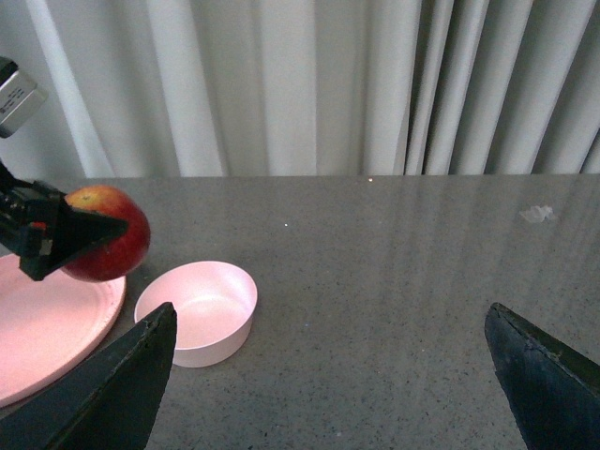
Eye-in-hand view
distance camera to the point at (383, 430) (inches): 12.0
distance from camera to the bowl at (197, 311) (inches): 16.3
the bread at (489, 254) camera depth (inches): no bread visible
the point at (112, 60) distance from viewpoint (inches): 23.7
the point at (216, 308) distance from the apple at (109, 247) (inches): 6.1
